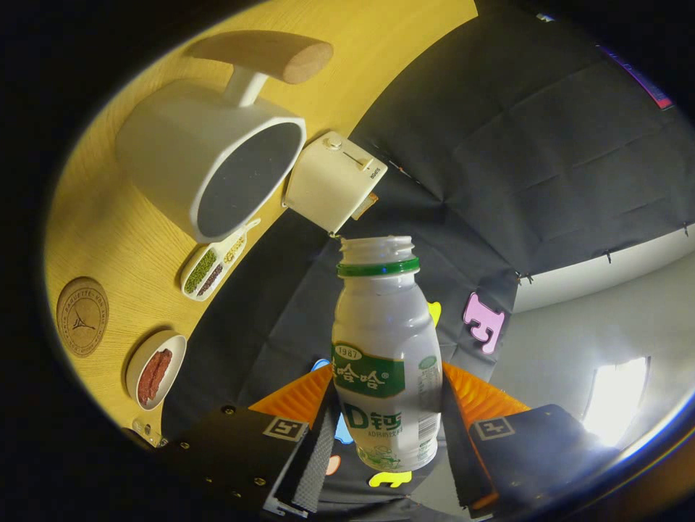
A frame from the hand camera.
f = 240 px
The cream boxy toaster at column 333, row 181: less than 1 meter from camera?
Yes.
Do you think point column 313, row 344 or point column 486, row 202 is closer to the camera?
point column 313, row 344
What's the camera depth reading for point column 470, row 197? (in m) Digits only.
1.151
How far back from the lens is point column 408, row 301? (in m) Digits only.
0.096
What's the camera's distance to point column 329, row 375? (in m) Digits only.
0.120
